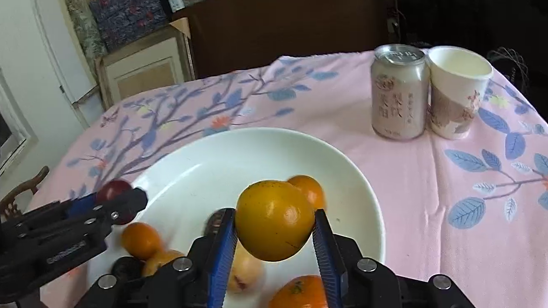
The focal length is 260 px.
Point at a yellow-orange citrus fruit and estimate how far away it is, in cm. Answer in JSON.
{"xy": [275, 226], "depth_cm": 10.4}
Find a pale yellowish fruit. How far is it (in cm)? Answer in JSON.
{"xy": [246, 271], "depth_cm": 15.4}
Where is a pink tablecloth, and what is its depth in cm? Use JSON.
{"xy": [461, 201], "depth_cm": 17.6}
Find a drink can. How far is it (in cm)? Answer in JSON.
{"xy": [399, 93], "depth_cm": 22.1}
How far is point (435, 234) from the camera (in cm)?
16.7
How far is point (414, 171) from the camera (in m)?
0.22
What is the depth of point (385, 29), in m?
0.85
